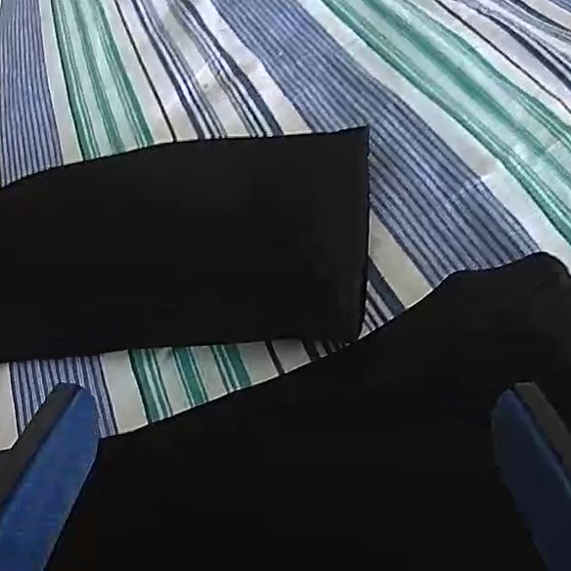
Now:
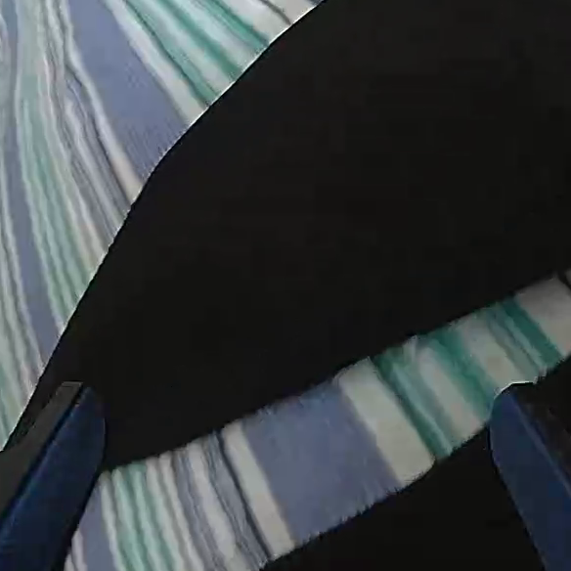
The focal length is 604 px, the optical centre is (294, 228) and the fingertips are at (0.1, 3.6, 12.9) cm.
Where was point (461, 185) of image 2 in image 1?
[235, 274]
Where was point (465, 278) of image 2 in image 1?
[212, 326]
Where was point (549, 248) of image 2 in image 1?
[268, 327]
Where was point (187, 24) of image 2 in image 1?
[98, 91]
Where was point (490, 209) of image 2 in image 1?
[245, 294]
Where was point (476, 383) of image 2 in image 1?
[194, 384]
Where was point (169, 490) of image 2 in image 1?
out of view
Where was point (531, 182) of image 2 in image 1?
[275, 290]
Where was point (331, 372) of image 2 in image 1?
[98, 351]
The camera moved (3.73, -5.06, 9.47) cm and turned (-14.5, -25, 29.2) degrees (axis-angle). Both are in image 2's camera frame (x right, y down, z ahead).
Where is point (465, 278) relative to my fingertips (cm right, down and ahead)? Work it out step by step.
Same point in image 1: (212, 326)
Lens distortion: small
Without the rotation = (212, 326) rotated by (14.5, 25, -29.2) degrees = (493, 137)
Parallax in y = 137 - 278 = -141 px
Pixels from centre = 137 - 228 = -91 px
Depth = (focal length · move down - pixels from centre · move ahead) / parallax = (604 · (-5.06) - (-91) · 9.47) / (-141) = (-3056.24 - (-861.77)) / (-141) = -2194.47 / (-141) = 15.6 cm
Right of the camera ≈ 4.6 cm
Down from the camera ≈ 1.3 cm
From the fingertips = (right, down, depth) - fingertips = (4.6, 1.3, 15.6) - (0.1, 3.6, 12.9) = (4.5, -2.3, 2.7) cm
Between the fingers? no
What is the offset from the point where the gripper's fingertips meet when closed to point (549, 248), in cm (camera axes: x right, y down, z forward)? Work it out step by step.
Same point in image 1: (268, 327)
Lens distortion: large, but it mostly cancels out here
Without the rotation = (268, 327) rotated by (14.5, 25, -29.2) degrees = (550, 108)
Parallax in y = 108 - 248 = -140 px
Pixels from centre = 108 - 228 = -120 px
Depth = (focal length · move down - pixels from centre · move ahead) / parallax = (604 · (-5.06) - (-120) · 9.47) / (-140) = (-3056.24 - (-1136.4)) / (-140) = -1919.84 / (-140) = 13.7 cm
Right of the camera ≈ 6.2 cm
Down from the camera ≈ 0.5 cm
From the fingertips = (right, down, depth) - fingertips = (6.2, 0.5, 13.7) - (0.1, 3.6, 12.9) = (6.1, -3.1, 0.8) cm
Between the fingers? no
